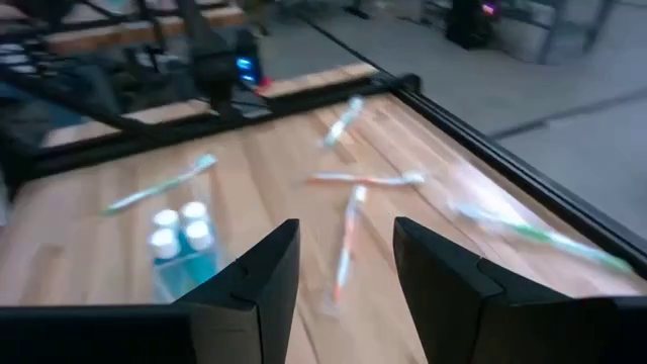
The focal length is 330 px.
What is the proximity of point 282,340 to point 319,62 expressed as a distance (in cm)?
326.2

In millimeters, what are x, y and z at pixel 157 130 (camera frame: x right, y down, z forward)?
(-305, -92, 610)

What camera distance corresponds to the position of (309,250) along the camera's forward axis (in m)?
0.416

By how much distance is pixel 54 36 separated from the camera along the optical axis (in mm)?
1295

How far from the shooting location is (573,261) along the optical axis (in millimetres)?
379

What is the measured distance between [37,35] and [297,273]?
1765 mm

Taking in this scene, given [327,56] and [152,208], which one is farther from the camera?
[327,56]

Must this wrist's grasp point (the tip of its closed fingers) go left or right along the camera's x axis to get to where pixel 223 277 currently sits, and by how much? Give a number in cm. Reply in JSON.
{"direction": "left", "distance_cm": 3.1}

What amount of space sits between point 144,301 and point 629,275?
1.778 feet

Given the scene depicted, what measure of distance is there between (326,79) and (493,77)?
2414 millimetres

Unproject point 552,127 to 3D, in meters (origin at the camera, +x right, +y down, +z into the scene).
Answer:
(1.475, -0.335, 2.085)

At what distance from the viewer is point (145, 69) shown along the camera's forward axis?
8.346ft

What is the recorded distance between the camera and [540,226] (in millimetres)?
419

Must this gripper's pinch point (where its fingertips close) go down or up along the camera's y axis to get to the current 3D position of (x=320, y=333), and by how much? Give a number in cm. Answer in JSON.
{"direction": "down", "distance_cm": 13.7}

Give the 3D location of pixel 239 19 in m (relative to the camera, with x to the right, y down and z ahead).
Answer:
(-0.364, -0.712, 1.454)

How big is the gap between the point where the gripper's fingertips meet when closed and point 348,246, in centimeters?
31.3

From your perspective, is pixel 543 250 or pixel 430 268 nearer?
pixel 430 268

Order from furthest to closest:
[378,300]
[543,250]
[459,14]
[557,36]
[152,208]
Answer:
[459,14] → [557,36] → [152,208] → [543,250] → [378,300]

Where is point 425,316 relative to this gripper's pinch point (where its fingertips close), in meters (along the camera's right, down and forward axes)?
(0.018, 0.019, -0.019)

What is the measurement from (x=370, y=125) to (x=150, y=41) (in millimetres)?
1193

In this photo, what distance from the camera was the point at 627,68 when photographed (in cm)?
263.2

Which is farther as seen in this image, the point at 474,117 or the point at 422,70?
the point at 422,70

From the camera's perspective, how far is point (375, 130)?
2.046ft

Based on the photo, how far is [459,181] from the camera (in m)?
0.499

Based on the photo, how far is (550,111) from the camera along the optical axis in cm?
223.4

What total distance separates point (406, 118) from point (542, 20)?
9.869 ft

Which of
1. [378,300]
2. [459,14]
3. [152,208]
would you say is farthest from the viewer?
[459,14]
